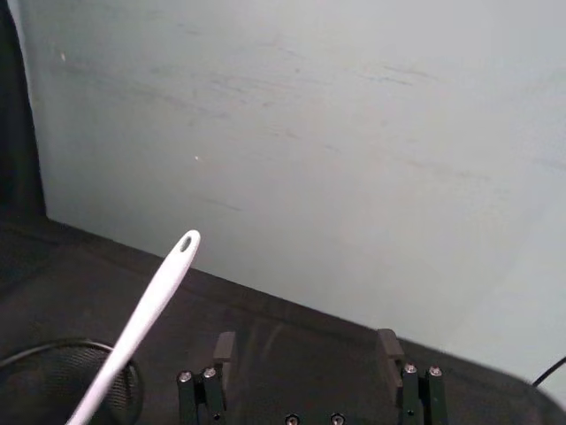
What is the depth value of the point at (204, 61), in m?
0.662 metres
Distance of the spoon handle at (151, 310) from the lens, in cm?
20.4 centimetres
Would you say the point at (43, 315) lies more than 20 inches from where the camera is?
no
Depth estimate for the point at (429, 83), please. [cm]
57.9 centimetres
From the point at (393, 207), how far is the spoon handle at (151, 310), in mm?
562 millimetres
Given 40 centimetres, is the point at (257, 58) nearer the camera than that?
no
